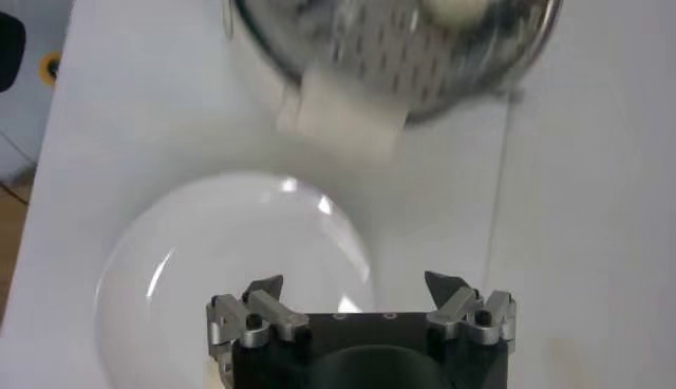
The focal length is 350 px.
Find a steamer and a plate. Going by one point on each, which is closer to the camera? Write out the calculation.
Steamer: at (391, 43), depth ≈ 32.6 cm
Plate: at (212, 264), depth ≈ 40.6 cm
Comparison: 32.6 < 40.6
Closer: steamer
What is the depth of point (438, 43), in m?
0.34
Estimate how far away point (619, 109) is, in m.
0.60
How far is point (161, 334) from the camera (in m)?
0.39
